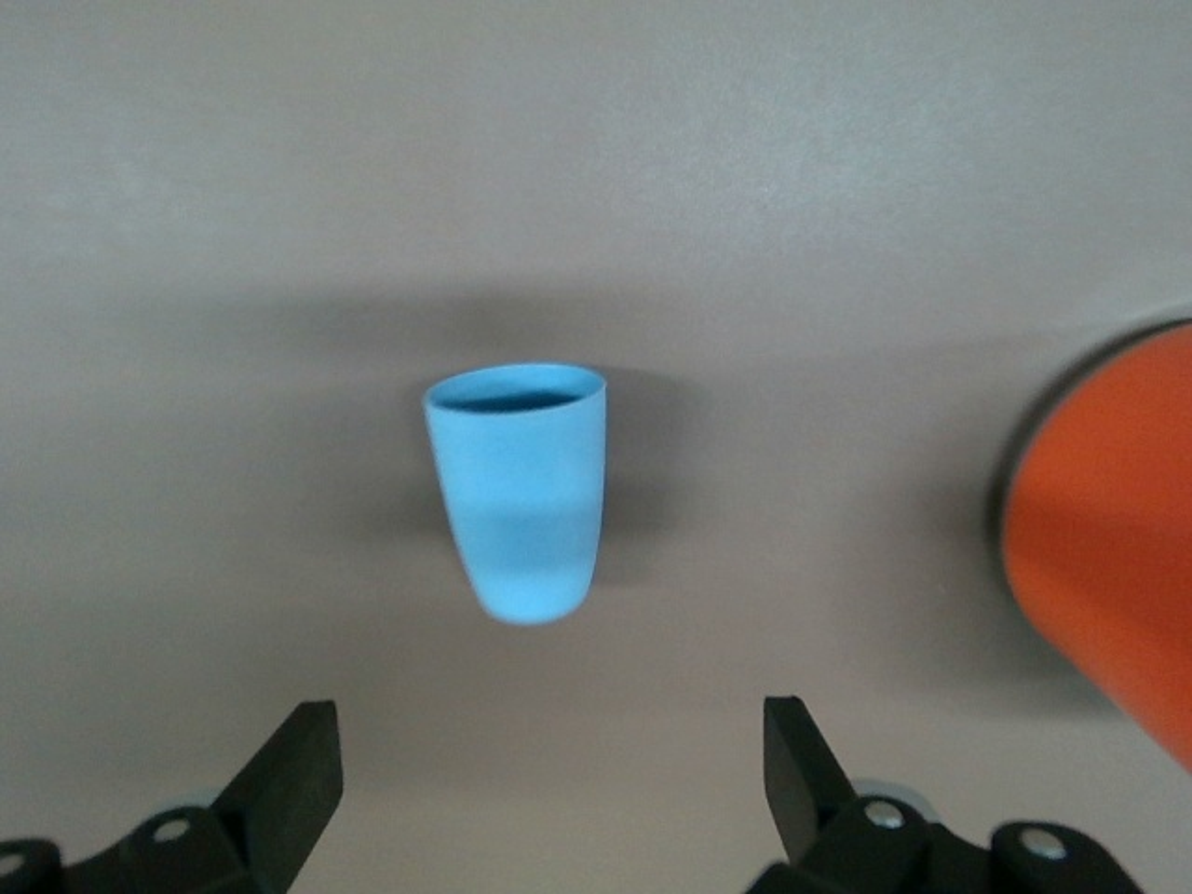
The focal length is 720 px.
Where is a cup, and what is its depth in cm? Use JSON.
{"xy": [514, 429], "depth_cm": 27.4}
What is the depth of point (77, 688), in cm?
40.4
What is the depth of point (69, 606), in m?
0.39
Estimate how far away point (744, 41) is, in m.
0.29
